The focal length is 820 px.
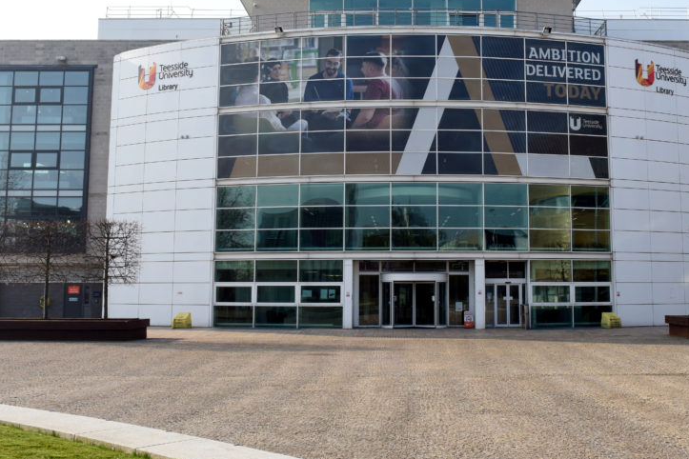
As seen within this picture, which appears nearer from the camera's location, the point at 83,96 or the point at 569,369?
the point at 569,369

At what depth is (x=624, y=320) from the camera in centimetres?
4109

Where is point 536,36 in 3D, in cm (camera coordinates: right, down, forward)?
(974, -981, 4071)

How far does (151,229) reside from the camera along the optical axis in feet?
144

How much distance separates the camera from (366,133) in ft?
132

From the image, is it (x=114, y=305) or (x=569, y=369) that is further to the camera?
(x=114, y=305)

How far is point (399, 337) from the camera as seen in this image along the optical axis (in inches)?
1349

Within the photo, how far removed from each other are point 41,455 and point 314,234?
31.2 meters

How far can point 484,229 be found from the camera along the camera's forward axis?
130 ft

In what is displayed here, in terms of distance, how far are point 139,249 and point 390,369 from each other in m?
25.5

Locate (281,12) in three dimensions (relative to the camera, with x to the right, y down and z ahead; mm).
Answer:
(-3477, -12028, 45238)

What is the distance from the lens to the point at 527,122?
132ft

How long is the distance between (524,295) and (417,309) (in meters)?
5.35

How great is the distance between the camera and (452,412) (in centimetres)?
1410

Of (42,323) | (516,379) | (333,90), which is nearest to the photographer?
(516,379)

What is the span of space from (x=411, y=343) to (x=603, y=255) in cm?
1488

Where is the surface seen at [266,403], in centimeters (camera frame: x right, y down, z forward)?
(-142, 318, 1542)

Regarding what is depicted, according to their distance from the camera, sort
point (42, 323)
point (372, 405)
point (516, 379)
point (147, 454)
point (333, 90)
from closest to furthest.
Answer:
point (147, 454) → point (372, 405) → point (516, 379) → point (42, 323) → point (333, 90)

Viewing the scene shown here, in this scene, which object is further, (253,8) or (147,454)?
(253,8)

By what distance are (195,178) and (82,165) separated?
414 inches

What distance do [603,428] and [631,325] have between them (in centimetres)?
3060

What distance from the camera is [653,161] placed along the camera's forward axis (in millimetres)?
42272

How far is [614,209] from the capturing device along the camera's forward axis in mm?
41153
